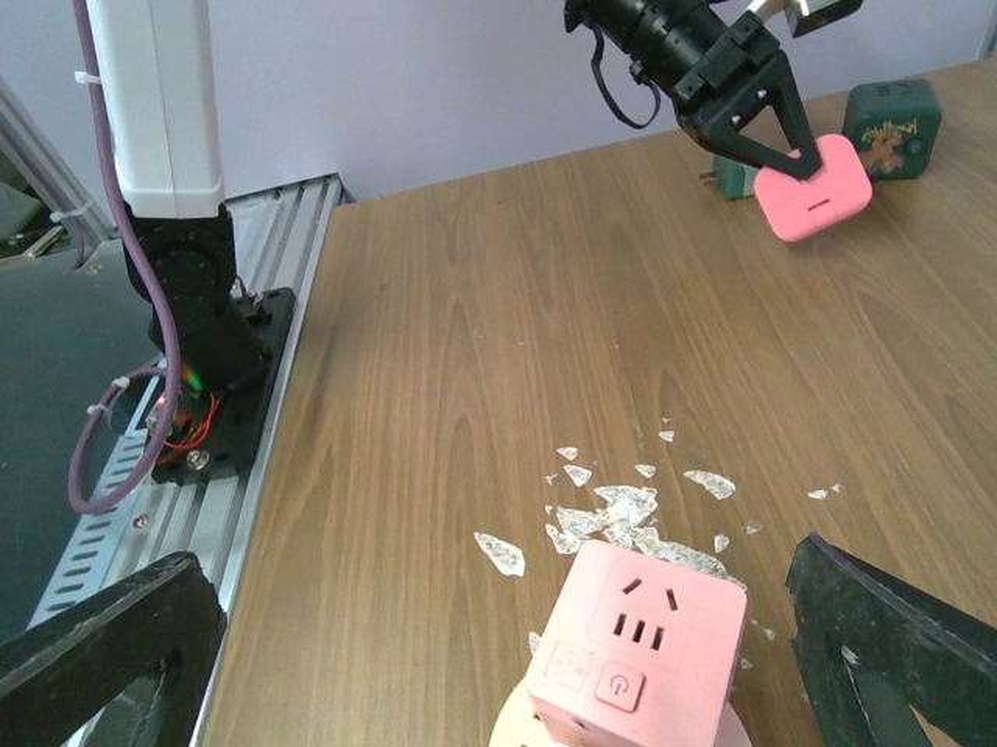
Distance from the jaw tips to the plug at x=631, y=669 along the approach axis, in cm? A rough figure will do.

6 cm

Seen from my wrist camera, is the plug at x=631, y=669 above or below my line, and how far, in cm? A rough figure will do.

9 cm down

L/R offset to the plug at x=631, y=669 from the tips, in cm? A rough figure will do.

4 cm right

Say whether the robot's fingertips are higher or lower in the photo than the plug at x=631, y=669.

higher

